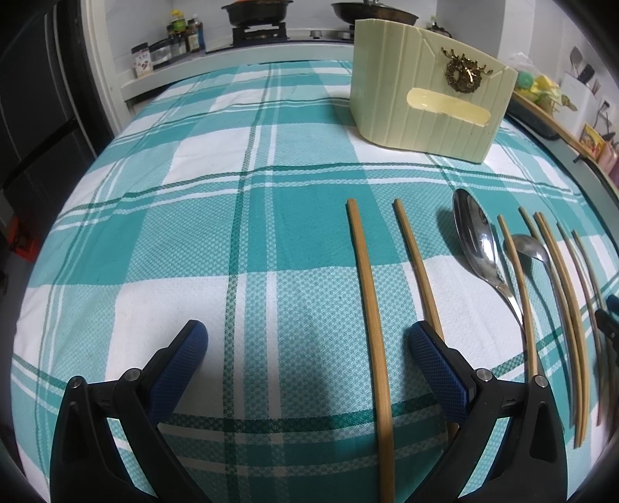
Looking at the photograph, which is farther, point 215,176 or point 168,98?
point 168,98

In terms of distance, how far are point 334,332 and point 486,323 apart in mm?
91

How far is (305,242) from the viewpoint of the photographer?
138 millimetres

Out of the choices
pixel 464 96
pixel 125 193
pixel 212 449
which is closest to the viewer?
pixel 212 449

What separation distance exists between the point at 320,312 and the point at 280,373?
0.035 m

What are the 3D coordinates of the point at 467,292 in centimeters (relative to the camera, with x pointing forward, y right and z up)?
(11.8, 9.5, -2.1)

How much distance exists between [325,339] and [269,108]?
0.276 meters

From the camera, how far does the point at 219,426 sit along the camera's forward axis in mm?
81

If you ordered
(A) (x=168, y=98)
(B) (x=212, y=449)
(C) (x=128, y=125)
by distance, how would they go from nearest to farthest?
(B) (x=212, y=449)
(C) (x=128, y=125)
(A) (x=168, y=98)

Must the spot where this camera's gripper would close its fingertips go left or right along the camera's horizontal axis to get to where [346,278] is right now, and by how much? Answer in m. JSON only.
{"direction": "right", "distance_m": 0.021}

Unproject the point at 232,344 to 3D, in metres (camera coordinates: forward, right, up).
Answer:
(0.104, -0.035, -0.042)

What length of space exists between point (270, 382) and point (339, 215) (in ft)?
0.348

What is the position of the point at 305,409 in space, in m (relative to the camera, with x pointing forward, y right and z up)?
(0.087, -0.001, -0.066)

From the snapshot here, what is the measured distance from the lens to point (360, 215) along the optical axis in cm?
15.1

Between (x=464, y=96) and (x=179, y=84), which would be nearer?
(x=464, y=96)

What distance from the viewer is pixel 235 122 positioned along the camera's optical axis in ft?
0.776

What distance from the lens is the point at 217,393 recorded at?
0.295ft

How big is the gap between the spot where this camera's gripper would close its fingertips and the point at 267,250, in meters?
0.044

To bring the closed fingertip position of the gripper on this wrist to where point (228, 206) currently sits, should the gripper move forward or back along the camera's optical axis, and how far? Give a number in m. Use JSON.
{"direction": "forward", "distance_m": 0.025}

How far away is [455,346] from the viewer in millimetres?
100

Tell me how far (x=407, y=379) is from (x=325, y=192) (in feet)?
0.421

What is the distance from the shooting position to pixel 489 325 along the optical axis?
104 mm

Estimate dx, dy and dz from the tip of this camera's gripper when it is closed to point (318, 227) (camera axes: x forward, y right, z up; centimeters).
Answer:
(1.4, 0.7, 5.2)

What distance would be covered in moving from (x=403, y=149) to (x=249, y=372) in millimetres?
223

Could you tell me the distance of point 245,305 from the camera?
0.116 metres

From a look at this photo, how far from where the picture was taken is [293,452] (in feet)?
0.248
